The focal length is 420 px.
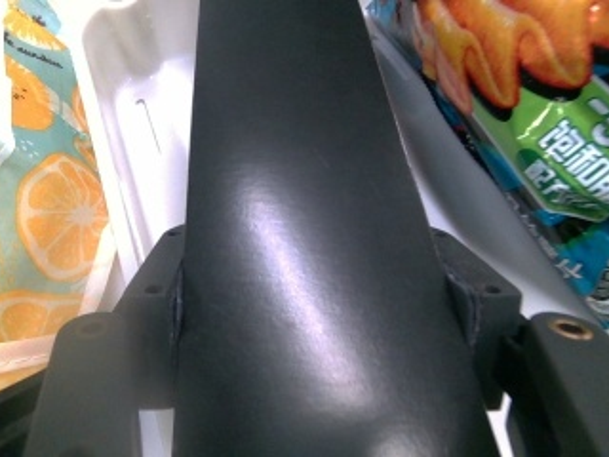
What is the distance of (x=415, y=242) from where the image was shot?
0.081m

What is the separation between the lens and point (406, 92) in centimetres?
19.0

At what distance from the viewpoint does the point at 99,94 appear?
145 millimetres

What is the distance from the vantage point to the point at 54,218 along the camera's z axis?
0.126 meters

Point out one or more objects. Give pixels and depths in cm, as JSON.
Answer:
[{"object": "box", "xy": [292, 189], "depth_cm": 8.5}]

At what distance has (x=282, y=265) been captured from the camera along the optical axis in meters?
0.078

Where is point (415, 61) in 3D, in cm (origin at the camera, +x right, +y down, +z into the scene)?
(4.5, -6.9, 17.5)

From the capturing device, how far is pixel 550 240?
0.137 meters

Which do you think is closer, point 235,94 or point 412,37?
point 235,94

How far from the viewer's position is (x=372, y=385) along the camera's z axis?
67mm

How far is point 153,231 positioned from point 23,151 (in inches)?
1.98

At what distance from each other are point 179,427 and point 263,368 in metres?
0.016

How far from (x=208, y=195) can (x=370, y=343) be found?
0.043 meters

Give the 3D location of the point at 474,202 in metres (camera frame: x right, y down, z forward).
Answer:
(0.065, -0.010, 0.166)

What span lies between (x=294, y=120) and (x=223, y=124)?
0.64 inches

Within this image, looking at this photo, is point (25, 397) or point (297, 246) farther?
point (297, 246)

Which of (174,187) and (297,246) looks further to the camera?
(174,187)

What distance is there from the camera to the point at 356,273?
0.078m
